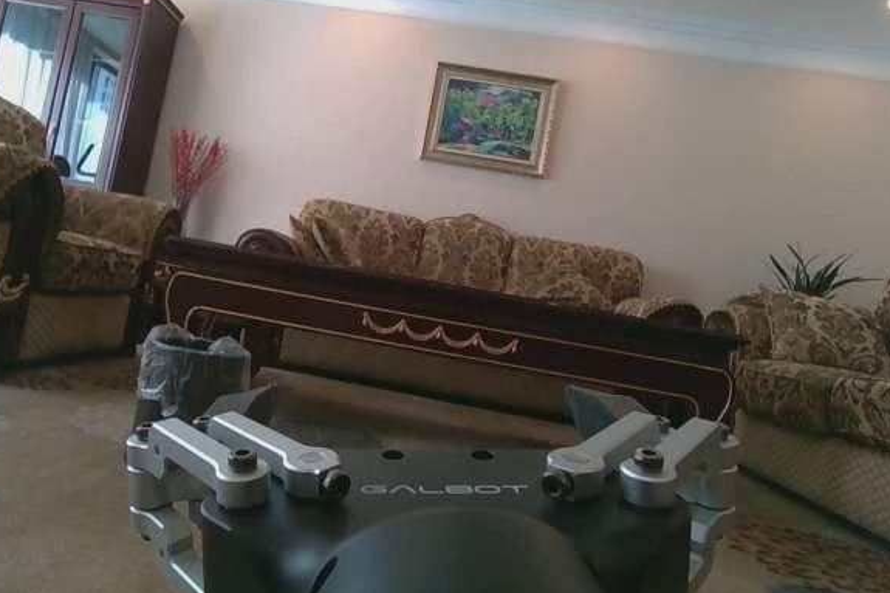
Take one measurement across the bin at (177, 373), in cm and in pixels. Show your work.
True span ≈ 23.3 cm
Edge pixels: (138, 373), (249, 373)
Apparent span = 249 - 138 = 111 px
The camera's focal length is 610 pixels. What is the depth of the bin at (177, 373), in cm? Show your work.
Distance from the camera = focal length × true span / apparent span = 610 × 23.3 / 111 = 128.0 cm
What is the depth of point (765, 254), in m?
3.718
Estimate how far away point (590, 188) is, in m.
3.850
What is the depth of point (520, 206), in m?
3.879
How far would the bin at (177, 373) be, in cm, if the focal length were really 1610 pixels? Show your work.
Distance from the camera = focal length × true span / apparent span = 1610 × 23.3 / 111 = 338.0 cm
